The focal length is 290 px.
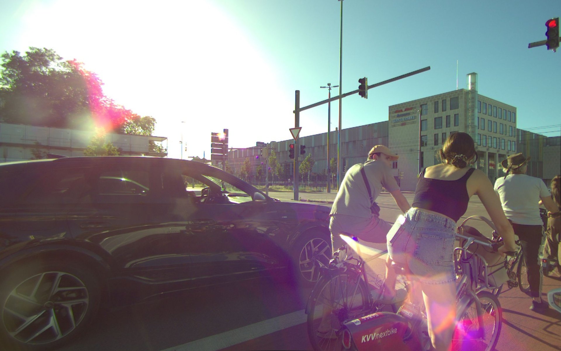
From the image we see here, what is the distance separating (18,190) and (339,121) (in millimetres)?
18813

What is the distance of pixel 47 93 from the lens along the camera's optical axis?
44.9m

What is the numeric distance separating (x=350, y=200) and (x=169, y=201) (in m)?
1.96

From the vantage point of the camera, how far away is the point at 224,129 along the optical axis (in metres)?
33.3

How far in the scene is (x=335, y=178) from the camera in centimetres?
267

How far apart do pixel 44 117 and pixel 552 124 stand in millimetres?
63585

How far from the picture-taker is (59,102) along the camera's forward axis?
4481cm

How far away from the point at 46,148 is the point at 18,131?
3439mm

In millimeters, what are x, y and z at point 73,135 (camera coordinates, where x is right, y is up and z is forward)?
(-29655, 5672, 40712)

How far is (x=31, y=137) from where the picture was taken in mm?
37479

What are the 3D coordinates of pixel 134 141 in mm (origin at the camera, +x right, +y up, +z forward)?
(-23139, 5470, 44955)

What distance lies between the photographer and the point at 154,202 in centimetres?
295

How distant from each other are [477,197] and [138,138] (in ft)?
164

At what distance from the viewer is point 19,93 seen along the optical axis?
144 feet

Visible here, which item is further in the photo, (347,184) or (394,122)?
(394,122)

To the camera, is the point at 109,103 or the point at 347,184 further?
the point at 109,103

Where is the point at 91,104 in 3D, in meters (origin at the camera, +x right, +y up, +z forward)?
(-31.85, 11.71, 48.02)

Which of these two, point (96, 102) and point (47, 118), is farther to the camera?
point (96, 102)

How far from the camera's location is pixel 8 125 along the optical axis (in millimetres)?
37076

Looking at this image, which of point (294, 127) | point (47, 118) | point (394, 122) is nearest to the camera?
point (294, 127)

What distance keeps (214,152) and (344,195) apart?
31.5 metres

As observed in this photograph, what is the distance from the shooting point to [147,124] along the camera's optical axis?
64753 mm

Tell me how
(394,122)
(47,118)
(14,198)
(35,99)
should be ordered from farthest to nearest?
(394,122) > (35,99) > (47,118) > (14,198)
